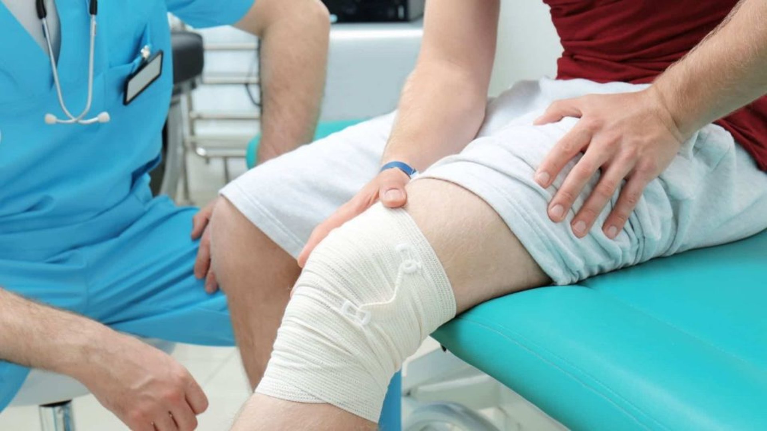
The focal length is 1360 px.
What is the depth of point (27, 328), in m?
1.319
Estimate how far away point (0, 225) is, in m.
1.484
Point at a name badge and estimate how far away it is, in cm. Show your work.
Location: (143, 78)
Opposite edges: (123, 103), (162, 50)
Size in the image = √((162 - 123)² + (103 - 50)²) = 66 px
Physical size ≈ 7.5 cm
Distance from the camera = focal length × physical size / size in the image = 1360 × 7.5 / 66 = 154.5 cm
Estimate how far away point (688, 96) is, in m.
1.126
